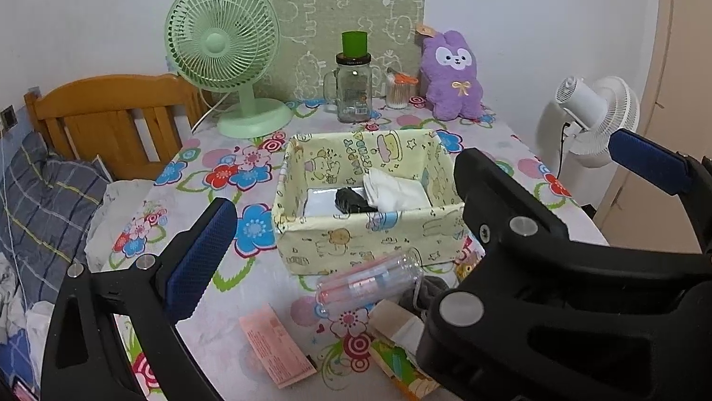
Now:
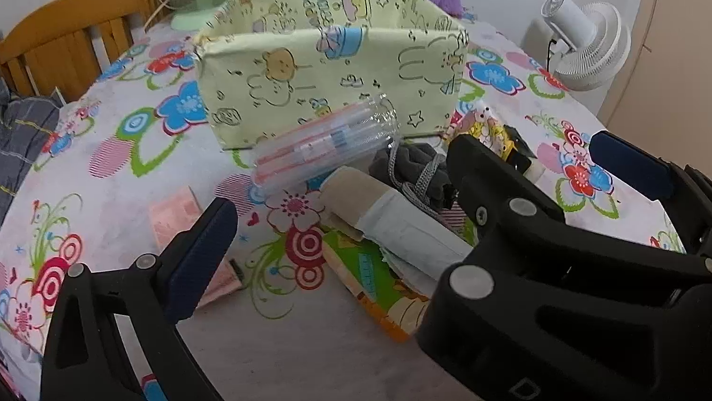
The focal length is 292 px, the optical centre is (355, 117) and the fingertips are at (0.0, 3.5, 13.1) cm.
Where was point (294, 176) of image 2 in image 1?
[349, 305]
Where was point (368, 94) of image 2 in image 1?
[400, 246]
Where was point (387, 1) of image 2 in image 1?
[415, 144]
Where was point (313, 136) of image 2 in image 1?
[362, 278]
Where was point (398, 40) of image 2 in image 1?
[423, 217]
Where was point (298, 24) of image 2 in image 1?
[342, 166]
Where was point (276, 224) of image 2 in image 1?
[337, 331]
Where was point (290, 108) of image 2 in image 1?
[345, 256]
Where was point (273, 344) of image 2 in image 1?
out of view
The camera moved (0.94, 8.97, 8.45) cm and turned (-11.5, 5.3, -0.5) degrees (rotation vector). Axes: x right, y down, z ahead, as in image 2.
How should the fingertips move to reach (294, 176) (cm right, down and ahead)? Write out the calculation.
Same point in image 1: (349, 305)
Lens distortion: too large to triangulate
Estimated depth ≈ 17.9 cm
Right of the camera ≈ -3.9 cm
Down from the camera ≈ 3.7 cm
From the fingertips = (right, down, depth) - fingertips = (-3.9, 3.7, 17.9) - (0.0, 3.5, 13.1) = (-3.9, 0.2, 4.8) cm
Between the fingers? no
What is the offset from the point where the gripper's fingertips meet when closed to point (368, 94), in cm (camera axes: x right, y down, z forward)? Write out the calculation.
Same point in image 1: (400, 246)
Lens distortion: too large to triangulate
Estimated depth ≈ 20.8 cm
Right of the camera = (x - centre x) * depth / focal length = (368 - 355) * 20.8 / 292 = 0.9 cm
Down from the camera = (y - centre y) * depth / focal length = (94 - 117) * 20.8 / 292 = -1.6 cm
From the fingertips = (right, down, depth) - fingertips = (0.9, -1.6, 20.8) - (0.0, 3.5, 13.1) = (0.9, -5.1, 7.7) cm
Between the fingers? no
